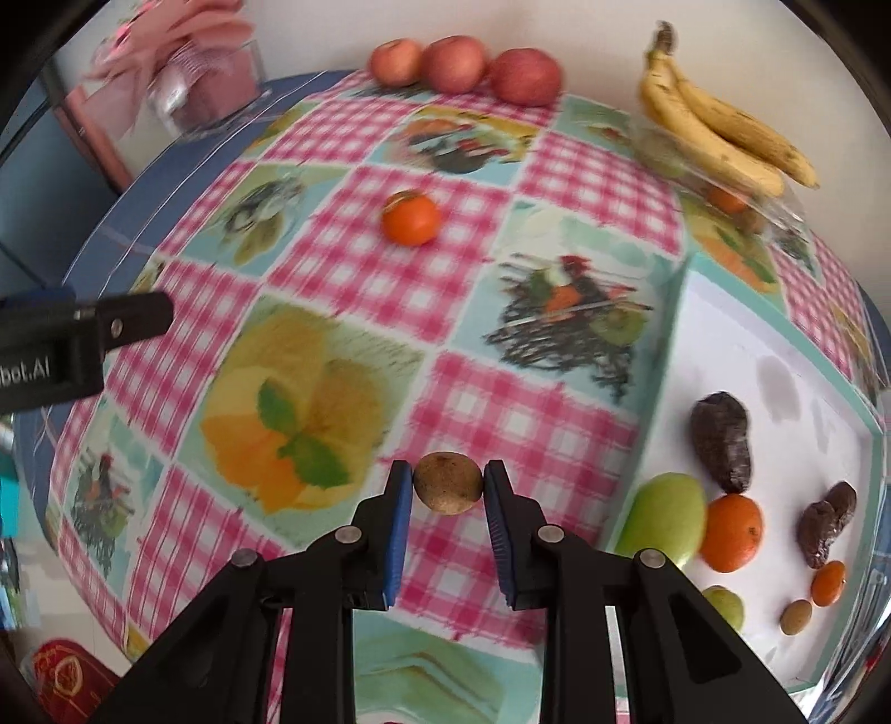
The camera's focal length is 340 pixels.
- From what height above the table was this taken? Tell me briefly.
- The lens's height over the table is 15.0 cm.
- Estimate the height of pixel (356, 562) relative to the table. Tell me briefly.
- Pixel (356, 562) is 7.3 cm above the table.
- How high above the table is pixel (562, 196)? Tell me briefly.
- Measured up from the table, pixel (562, 196) is at 0.0 cm.
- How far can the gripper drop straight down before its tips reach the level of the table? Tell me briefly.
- The tool tip's height over the table is 1.6 cm.
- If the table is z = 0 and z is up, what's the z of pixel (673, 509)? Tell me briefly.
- Relative to the table, the height of pixel (673, 509) is 3.5 cm.
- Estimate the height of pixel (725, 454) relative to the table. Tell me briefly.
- Pixel (725, 454) is 2.9 cm above the table.
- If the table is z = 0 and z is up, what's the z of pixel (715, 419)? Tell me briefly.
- Measured up from the table, pixel (715, 419) is at 2.9 cm.
